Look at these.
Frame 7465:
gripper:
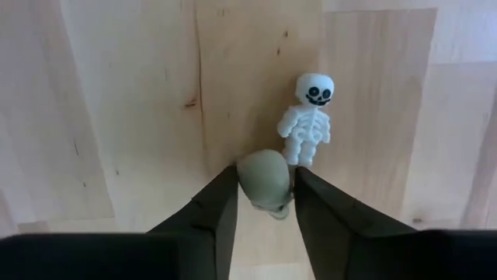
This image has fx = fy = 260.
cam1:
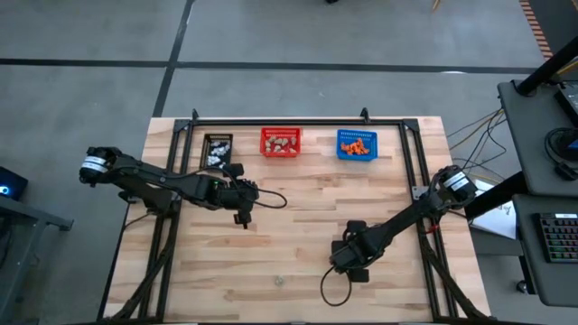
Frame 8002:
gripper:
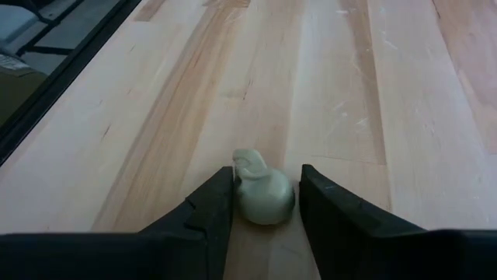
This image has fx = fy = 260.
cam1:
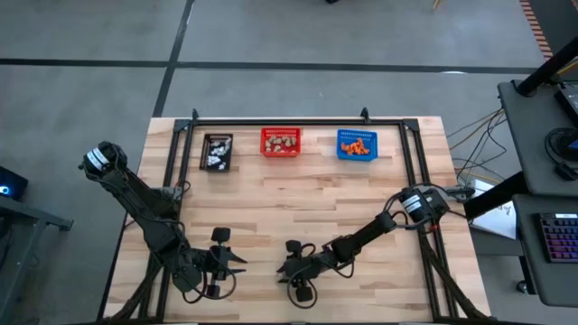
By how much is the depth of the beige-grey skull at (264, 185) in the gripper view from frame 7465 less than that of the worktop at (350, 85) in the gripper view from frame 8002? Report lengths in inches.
2.0 in

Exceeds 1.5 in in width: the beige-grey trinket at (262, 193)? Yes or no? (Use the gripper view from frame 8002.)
no

